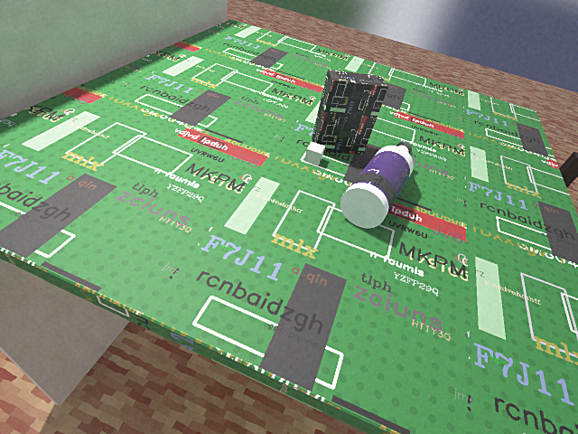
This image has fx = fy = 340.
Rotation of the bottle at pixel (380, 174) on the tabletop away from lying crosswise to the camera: 59 deg
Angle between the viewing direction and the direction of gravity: 46 deg
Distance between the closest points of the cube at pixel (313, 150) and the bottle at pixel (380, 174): 8.0 cm
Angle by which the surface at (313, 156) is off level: 89 deg
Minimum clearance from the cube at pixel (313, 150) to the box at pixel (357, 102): 1.5 cm
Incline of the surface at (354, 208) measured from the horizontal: 90 deg
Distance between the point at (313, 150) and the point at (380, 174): 14.2 cm
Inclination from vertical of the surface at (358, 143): 0 deg
